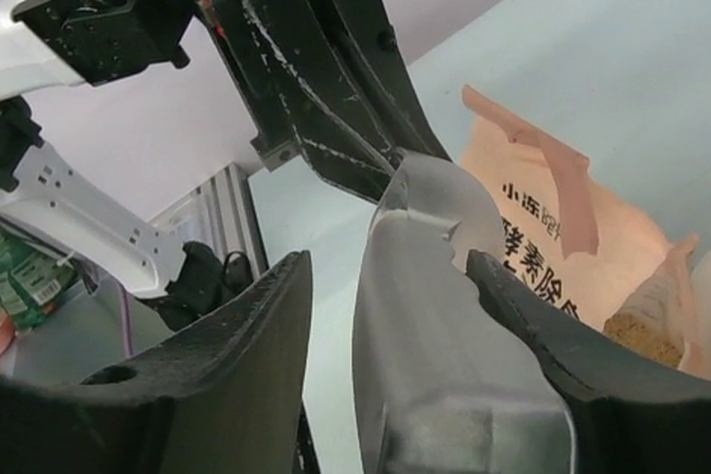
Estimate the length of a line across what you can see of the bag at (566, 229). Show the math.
True size ~ 18.1 cm
Edges: (463, 154), (695, 323)
Size in the image = sqrt((695 - 463)**2 + (323 - 154)**2) = 287 px
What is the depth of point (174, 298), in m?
0.625
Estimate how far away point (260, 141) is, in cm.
27.9
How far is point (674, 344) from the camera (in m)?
0.290
